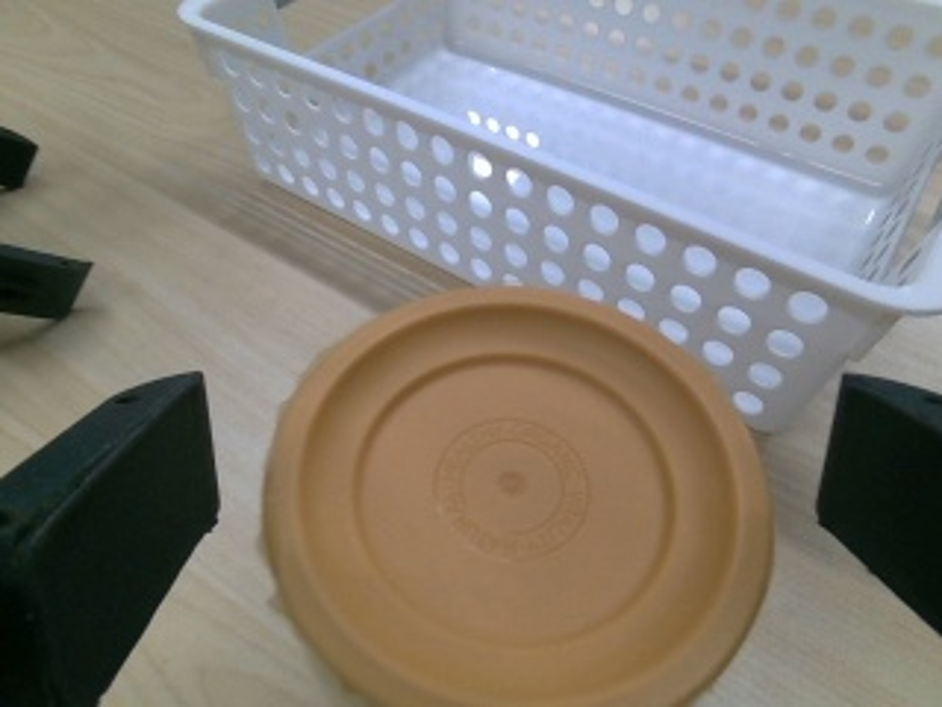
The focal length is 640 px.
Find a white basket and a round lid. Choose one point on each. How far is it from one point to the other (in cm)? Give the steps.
White basket: at (660, 154), depth ~ 30.0 cm
Round lid: at (516, 508), depth ~ 10.5 cm
Offset across the image ~ 14.6 cm
Depth offset = 30.0 - 10.5 = 19.5 cm
Total distance = sqrt(offset across the image**2 + depth offset**2) = sqrt(14.6**2 + 19.5**2) = 24.4 cm
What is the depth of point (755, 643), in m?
0.166
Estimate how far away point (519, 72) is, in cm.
34.5
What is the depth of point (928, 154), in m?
0.243
